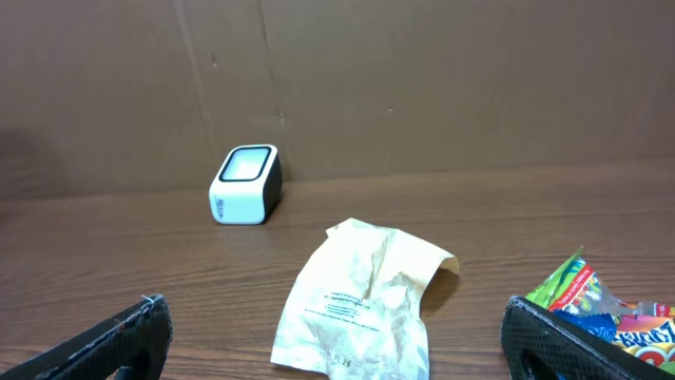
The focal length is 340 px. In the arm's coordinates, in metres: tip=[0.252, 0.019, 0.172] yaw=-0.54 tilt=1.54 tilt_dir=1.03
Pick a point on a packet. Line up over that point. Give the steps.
Packet: pixel (350, 331)
Going straight down, the gripper lands: below the picture
Gap right in the picture ~ -0.005 m
Gap up in the picture ~ 0.123 m
Picture right, in the arm's axes = (cos(yaw), sin(yaw)) = (cos(-0.54), sin(-0.54)) = (0.858, -0.514)
Picture up, in the arm's axes = (-sin(yaw), cos(yaw)) = (0.514, 0.858)
Move = gap right * picture right + gap up * picture up = -0.005 * (0.858, -0.514) + 0.123 * (0.514, 0.858) = (0.059, 0.108) m
Goal = tip + move = (0.252, 0.019) + (0.059, 0.108) = (0.311, 0.127) m
Length of the move = sqrt(0.059**2 + 0.108**2) = 0.123 m
Already lined up (within 0.02 m)? 0.123 >= 0.02, so no
